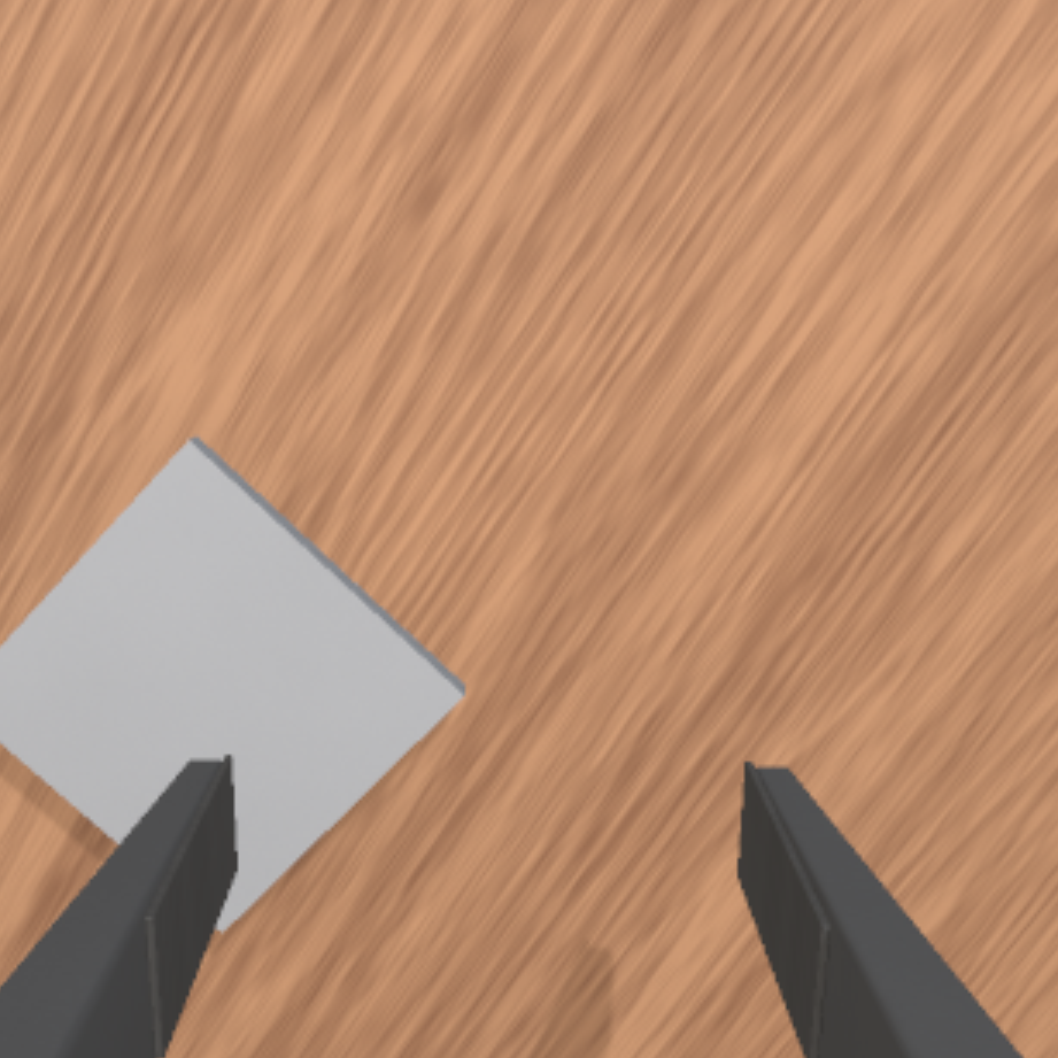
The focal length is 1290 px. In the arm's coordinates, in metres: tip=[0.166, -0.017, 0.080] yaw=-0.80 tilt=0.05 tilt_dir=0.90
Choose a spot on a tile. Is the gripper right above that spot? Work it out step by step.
Tile: at (211, 673)
Spot straight below the gripper: (489, 730)
Error right in the picture ≈ -0.039 m
Error up in the picture ≈ 0.009 m
Picture right, in the arm's axes = (cos(yaw), sin(yaw)) = (cos(-0.80), sin(-0.80)) = (0.697, -0.717)
Picture up, in the arm's axes = (-sin(yaw), cos(yaw)) = (0.717, 0.697)
Move = error right × picture right + error up × picture up = -0.039 × (0.697, -0.717) + 0.009 × (0.717, 0.697) = (-0.021, 0.034) m
New position = tip + move = (0.166, -0.017) + (-0.021, 0.034) = (0.145, 0.017) m
Distance to move = √((-0.021)² + 0.034²) = 0.040 m
Lined up (within 0.02 m)? 0.040 ≥ 0.02, so no
